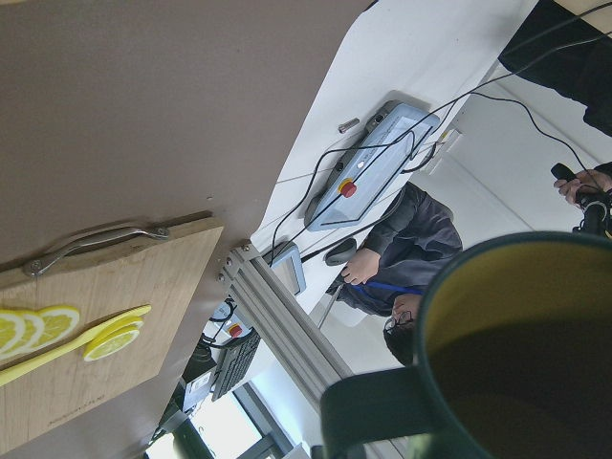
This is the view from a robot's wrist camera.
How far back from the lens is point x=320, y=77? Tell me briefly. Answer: The range from the camera to point x=320, y=77 is 39.8 centimeters.
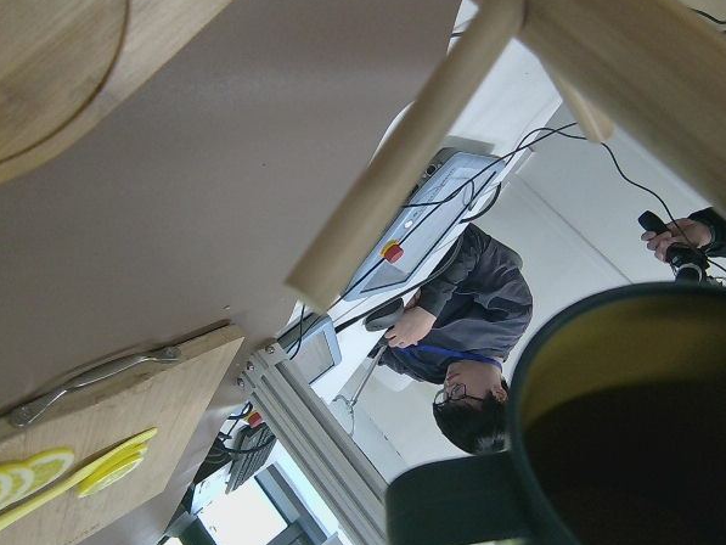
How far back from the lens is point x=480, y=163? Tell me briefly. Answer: The range from the camera to point x=480, y=163 is 84.3 centimeters.
